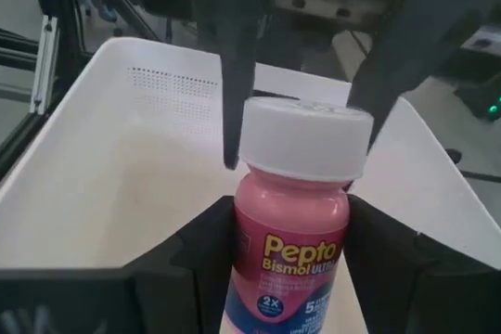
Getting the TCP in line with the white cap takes 3 millimeters right and 33 millimeters up.
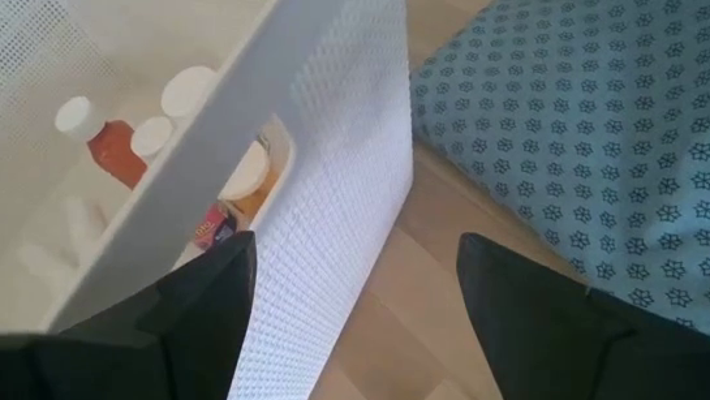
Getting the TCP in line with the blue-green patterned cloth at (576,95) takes 152 millimeters right and 17 millimeters up.
